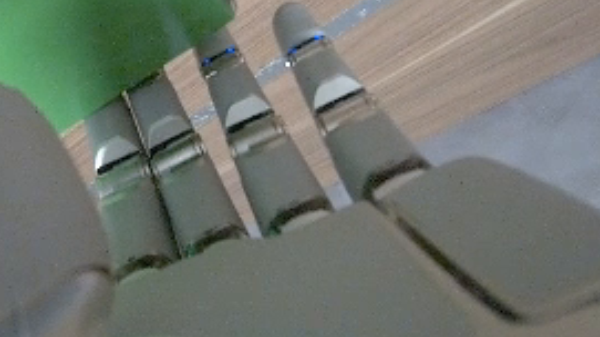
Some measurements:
(1) Find out if point (576,92) is farther than 31 cm from the camera
Yes or no?
Solution: Yes.
(2) Find out if point (450,138) is farther than 20 cm from the camera
Yes or no?
Solution: Yes.
(3) Find out if point (381,34) is farther than 20 cm from the camera
Yes or no?
Solution: Yes.
